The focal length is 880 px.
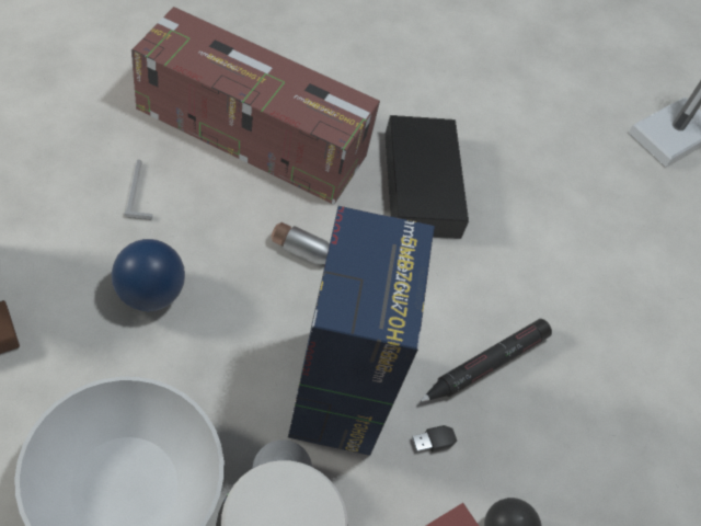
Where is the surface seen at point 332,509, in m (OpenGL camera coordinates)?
(-0.010, -0.140, -0.500)

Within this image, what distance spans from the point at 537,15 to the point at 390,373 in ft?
1.85

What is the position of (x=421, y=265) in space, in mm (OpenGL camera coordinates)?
(44, -2, -547)

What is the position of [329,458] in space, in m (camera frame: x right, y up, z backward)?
(-0.016, -0.145, -0.651)

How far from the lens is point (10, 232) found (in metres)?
0.72

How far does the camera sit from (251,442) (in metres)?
0.65

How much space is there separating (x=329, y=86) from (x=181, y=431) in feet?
1.05

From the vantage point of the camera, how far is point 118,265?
66.0 cm

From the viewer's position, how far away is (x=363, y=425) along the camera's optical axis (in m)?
0.61

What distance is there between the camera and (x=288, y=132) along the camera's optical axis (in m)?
0.73

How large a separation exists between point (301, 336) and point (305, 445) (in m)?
0.09

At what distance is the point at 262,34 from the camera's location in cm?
88.6

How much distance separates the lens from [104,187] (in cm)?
75.4

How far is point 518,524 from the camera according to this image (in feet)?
1.98

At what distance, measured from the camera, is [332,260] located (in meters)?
0.54

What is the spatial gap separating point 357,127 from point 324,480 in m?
0.33

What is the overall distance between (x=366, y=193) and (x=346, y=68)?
156 millimetres

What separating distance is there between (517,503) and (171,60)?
0.45 meters
